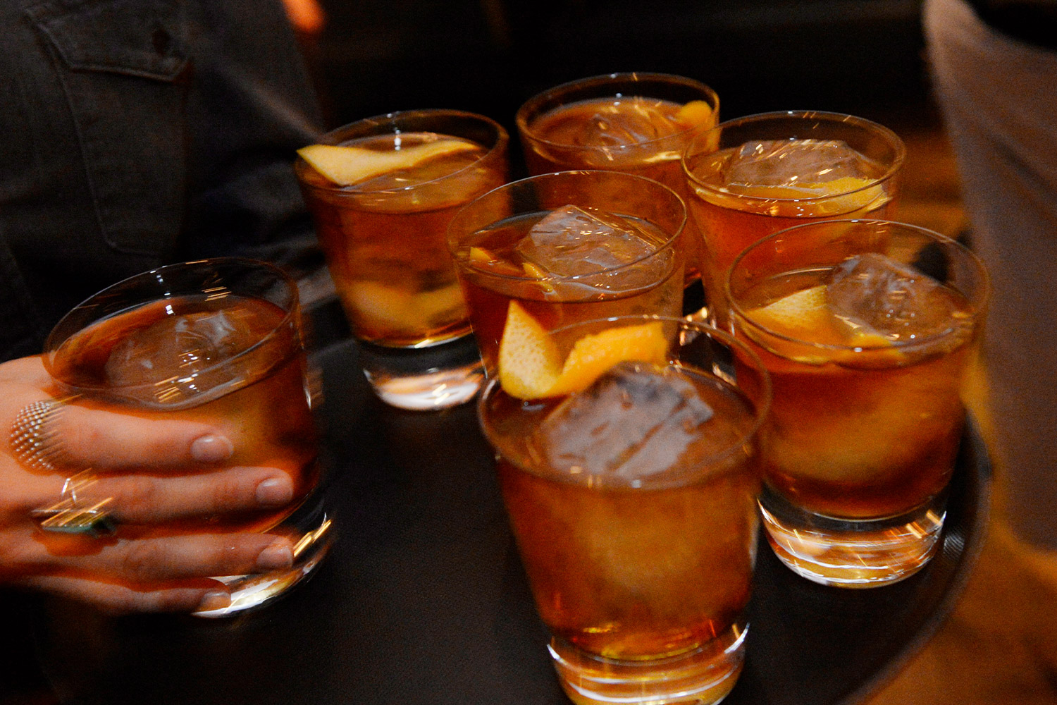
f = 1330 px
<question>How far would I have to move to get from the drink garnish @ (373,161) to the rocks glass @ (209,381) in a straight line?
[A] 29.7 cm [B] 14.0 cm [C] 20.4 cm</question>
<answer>[B] 14.0 cm</answer>
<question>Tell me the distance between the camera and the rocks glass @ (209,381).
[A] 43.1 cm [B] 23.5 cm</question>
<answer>[A] 43.1 cm</answer>
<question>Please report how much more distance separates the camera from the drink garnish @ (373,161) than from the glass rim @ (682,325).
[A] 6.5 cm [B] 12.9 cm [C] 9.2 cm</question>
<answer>[B] 12.9 cm</answer>
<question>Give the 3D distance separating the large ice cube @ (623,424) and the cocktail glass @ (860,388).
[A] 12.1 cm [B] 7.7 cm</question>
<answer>[B] 7.7 cm</answer>
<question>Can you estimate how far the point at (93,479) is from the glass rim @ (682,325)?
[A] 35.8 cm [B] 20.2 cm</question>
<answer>[B] 20.2 cm</answer>
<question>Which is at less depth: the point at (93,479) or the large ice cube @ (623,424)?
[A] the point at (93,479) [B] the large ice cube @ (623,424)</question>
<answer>[B] the large ice cube @ (623,424)</answer>
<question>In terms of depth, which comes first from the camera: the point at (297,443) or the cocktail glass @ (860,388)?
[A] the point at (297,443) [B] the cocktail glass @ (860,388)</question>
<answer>[B] the cocktail glass @ (860,388)</answer>
